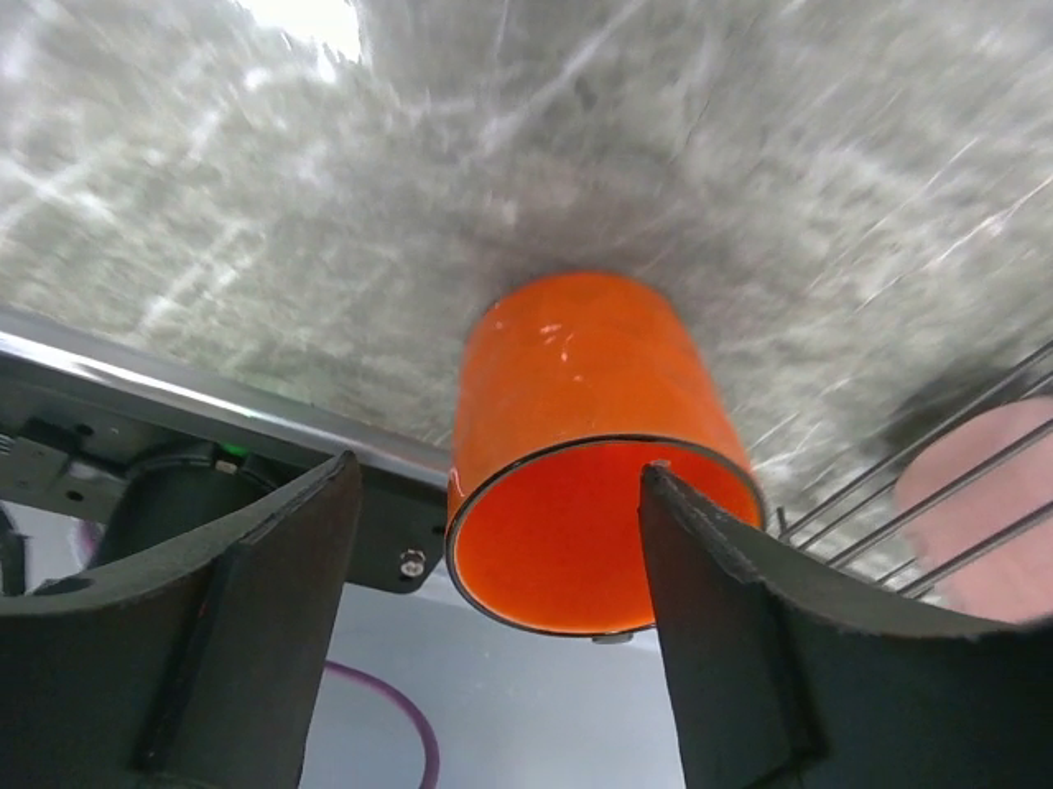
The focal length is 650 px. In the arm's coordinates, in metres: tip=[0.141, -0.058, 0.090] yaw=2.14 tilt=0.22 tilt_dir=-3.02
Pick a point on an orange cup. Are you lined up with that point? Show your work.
Orange cup: at (576, 444)
Spot straight below the gripper: (496, 443)
Offset right in the image ≈ 0.018 m
Offset up in the image ≈ 0.005 m
Image right, in the arm's axes = (cos(yaw), sin(yaw)) = (cos(2.14), sin(2.14)) = (-0.539, 0.842)
Image up, in the arm's axes = (-sin(yaw), cos(yaw)) = (-0.842, -0.539)
Move = offset right × image right + offset up × image up = 0.018 × (-0.539, 0.842) + 0.005 × (-0.842, -0.539) = (-0.014, 0.012) m
Goal = tip + move = (0.141, -0.058) + (-0.014, 0.012) = (0.127, -0.046) m
Length of the move = √((-0.014)² + 0.012²) = 0.018 m
Lined up (within 0.02 m)? 0.018 < 0.02, so yes
